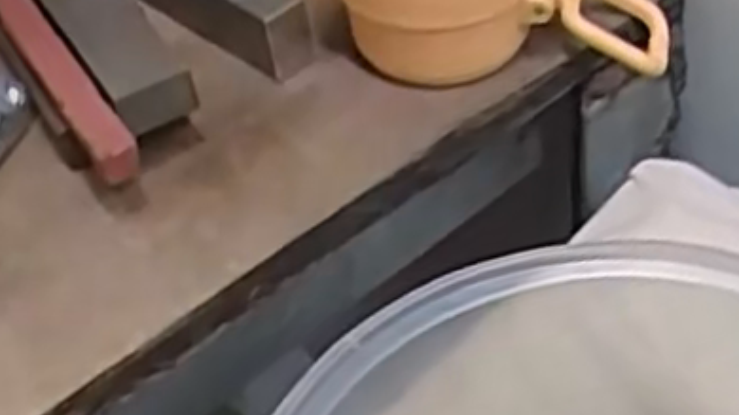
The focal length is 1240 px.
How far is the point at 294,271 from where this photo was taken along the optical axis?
355 millimetres

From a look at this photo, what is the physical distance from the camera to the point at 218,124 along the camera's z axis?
396 mm

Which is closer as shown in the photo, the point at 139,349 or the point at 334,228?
the point at 139,349

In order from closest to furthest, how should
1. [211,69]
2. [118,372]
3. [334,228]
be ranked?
[118,372]
[334,228]
[211,69]

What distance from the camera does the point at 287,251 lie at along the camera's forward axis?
1.140ft

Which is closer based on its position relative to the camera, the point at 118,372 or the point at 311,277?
the point at 118,372

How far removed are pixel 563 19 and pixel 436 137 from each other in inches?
2.23

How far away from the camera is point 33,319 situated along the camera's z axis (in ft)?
1.127

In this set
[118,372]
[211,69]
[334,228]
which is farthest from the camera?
[211,69]

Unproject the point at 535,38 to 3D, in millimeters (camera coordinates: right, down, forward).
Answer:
(53, -53, 389)

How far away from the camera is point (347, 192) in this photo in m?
0.365

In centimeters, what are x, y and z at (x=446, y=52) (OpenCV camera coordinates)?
(2.3, -4.8, 37.7)

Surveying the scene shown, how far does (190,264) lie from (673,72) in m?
0.186

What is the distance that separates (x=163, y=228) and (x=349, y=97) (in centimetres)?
7.2

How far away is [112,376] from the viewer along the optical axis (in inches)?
12.94

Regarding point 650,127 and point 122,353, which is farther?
point 650,127

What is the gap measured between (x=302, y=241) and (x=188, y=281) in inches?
1.32

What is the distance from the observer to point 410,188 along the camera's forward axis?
1.223 feet

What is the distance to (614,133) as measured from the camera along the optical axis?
424mm

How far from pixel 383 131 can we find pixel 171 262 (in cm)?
7.6

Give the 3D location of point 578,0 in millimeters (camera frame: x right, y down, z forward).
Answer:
(67, -67, 394)

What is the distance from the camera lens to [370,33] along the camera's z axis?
1.259ft
